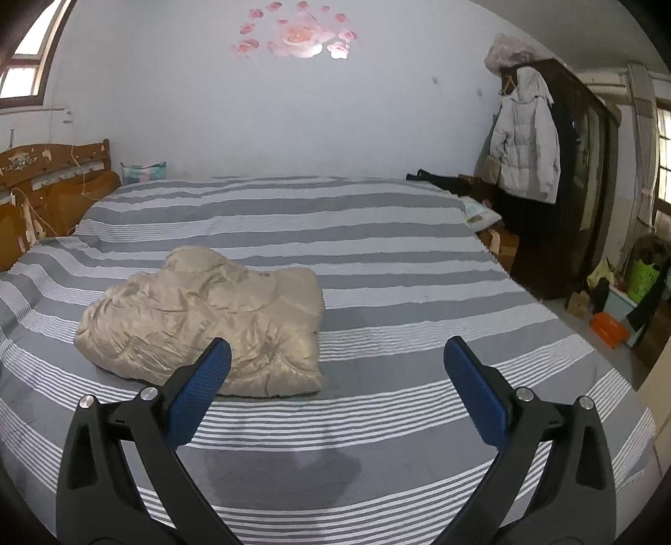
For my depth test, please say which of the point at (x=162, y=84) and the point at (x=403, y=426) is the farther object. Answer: the point at (x=162, y=84)
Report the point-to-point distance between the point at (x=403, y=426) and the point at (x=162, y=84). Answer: about 216.3 cm
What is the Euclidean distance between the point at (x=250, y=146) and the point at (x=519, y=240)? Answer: about 196.2 cm
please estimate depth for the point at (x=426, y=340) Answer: about 49.6 cm
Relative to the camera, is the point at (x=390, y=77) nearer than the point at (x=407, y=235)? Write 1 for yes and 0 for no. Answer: 0
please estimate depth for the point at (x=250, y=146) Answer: about 147.8 cm
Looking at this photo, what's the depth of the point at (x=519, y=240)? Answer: about 153.0 cm
